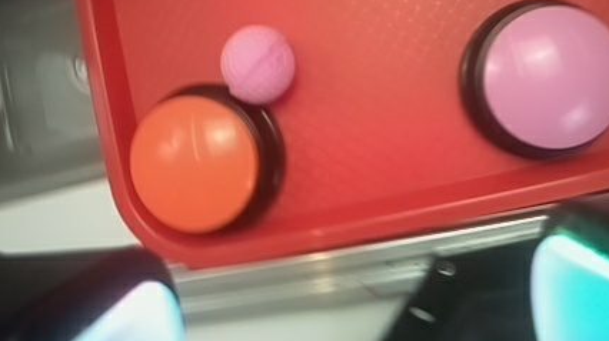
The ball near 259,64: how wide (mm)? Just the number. 37
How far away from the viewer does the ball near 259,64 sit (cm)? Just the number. 23
